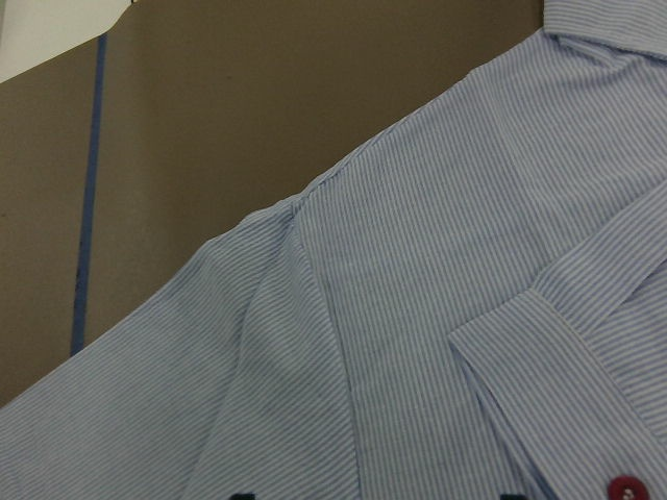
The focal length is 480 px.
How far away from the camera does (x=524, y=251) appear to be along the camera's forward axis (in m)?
0.225

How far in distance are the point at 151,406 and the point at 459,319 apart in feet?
0.557

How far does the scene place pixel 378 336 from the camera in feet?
0.767

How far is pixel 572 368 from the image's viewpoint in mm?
199

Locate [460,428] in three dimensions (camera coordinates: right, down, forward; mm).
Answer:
(53, 77, 205)

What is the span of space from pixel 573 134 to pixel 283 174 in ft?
0.525

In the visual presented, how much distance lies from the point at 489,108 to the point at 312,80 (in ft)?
0.391

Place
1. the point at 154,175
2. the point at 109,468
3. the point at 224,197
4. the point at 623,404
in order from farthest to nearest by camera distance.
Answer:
the point at 154,175 → the point at 224,197 → the point at 109,468 → the point at 623,404

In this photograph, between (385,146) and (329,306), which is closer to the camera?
(329,306)

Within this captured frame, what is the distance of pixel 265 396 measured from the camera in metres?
0.241

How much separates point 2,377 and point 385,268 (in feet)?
0.846

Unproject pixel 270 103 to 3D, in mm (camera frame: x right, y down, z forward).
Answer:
(-43, -97, 322)

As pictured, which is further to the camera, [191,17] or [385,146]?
[191,17]

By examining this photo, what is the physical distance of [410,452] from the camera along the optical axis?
0.207m

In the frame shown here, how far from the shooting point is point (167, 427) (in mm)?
253

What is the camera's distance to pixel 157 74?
376 mm

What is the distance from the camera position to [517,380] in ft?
0.671

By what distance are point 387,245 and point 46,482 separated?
0.229 meters

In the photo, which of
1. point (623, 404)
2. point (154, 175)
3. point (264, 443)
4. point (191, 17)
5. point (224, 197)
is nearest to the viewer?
point (623, 404)

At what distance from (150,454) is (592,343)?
0.220m

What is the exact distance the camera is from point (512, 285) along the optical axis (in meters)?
0.221

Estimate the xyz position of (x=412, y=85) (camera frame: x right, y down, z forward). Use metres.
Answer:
(0.046, -0.097, 0.288)
